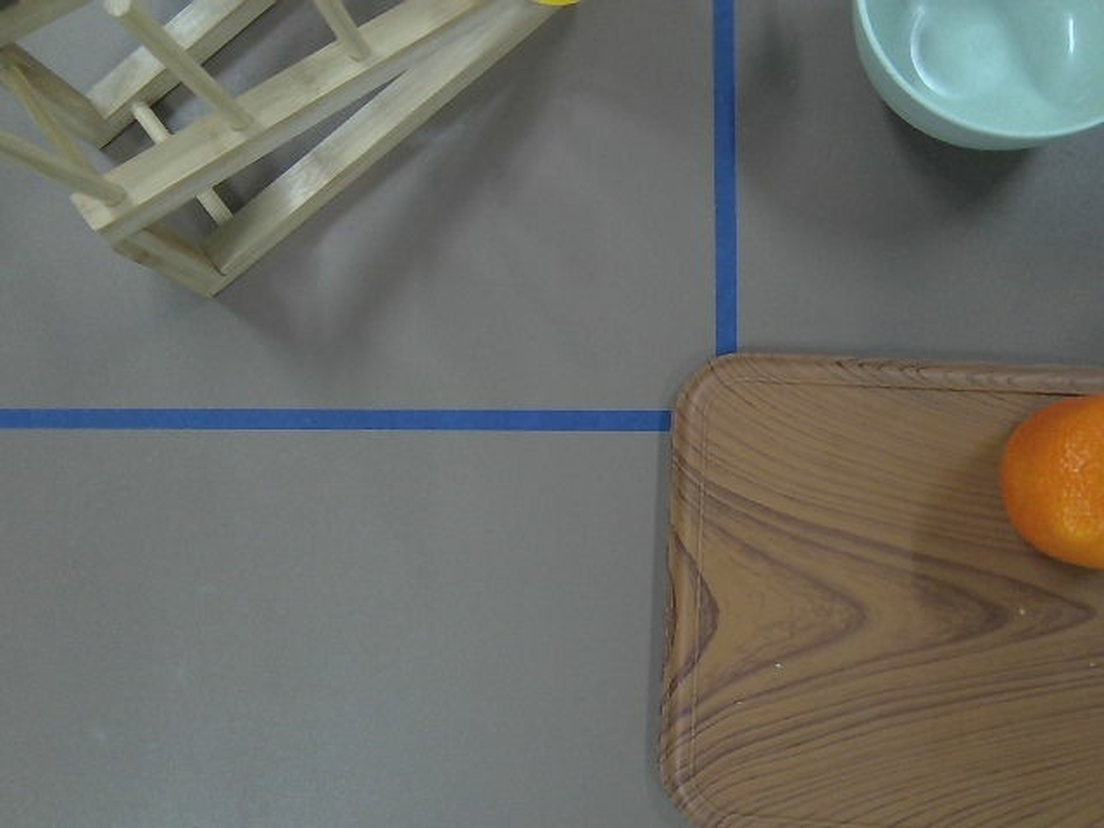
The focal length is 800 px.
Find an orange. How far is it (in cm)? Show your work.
Position in the image: (1054, 483)
Edge pixels: (1051, 404), (1051, 556)
Size in the image = 556 - 404 = 152 px
True size ~ 6.2 cm
Depth = focal length * true size / size in the image = 800 * 6.2 / 152 = 32.6 cm
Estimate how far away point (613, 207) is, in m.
0.386
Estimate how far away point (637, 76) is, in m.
0.389
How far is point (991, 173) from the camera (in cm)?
37.2
